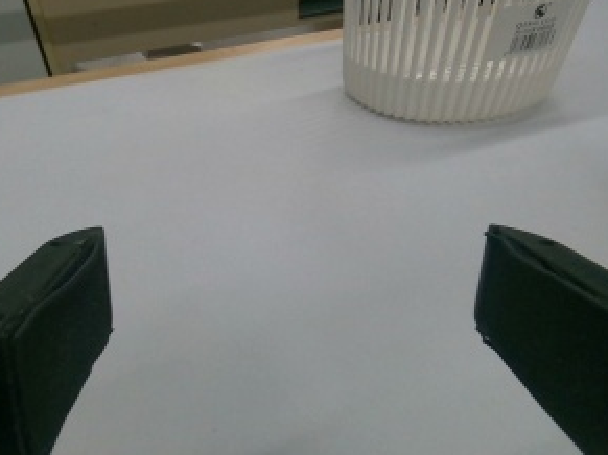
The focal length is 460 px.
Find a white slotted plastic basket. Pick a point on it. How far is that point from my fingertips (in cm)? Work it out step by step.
Where the fingertips would meet: at (283, 253), depth ≈ 11.4 cm
White slotted plastic basket: at (458, 38), depth ≈ 25.7 cm
Forward = object depth - fingertip depth = 25.7 - 11.4 = 14.3 cm
Right of the fingertips ≈ 11.2 cm
Down from the fingertips ≈ -11.3 cm
Distance = sqrt(forward^2 + right^2 + down^2) = sqrt(14.3^2 + 11.2^2 + (-11.3)^2) = 21.4 cm
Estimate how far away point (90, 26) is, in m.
1.31
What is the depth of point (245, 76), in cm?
38.5
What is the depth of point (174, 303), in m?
0.19
